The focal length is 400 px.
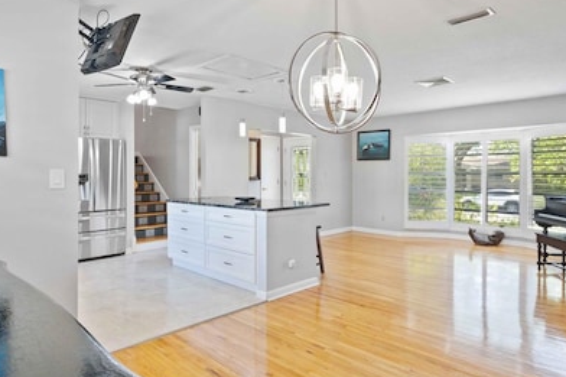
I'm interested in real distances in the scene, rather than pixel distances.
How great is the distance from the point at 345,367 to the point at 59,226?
6.86ft

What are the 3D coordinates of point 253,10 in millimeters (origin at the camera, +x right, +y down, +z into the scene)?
(-217, -1330, 2970)

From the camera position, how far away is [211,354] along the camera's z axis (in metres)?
2.93

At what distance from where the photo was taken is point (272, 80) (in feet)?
16.8

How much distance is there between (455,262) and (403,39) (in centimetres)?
347

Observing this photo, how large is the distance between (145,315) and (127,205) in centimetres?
313

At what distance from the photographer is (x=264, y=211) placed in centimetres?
413

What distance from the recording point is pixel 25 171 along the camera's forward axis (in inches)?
100

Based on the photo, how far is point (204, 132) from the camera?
6484 millimetres

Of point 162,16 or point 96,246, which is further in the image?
point 96,246

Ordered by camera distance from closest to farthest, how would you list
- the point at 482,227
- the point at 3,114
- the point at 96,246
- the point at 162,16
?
the point at 3,114
the point at 162,16
the point at 96,246
the point at 482,227

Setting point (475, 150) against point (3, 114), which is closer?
point (3, 114)

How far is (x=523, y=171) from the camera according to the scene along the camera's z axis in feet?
21.7

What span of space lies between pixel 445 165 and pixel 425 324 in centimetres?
479

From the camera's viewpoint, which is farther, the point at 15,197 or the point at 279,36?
the point at 279,36

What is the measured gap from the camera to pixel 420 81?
16.8 feet

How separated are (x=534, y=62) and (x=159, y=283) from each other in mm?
4791

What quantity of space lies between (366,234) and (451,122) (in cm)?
274

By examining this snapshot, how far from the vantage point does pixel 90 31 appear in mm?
3151

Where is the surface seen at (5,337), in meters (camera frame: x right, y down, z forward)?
(-0.67, 0.36, 1.01)

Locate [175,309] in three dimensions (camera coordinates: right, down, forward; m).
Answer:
(-0.99, 1.11, 3.82)

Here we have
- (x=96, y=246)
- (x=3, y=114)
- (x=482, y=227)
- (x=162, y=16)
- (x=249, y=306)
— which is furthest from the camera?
(x=482, y=227)

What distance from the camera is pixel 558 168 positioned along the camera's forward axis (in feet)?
20.3
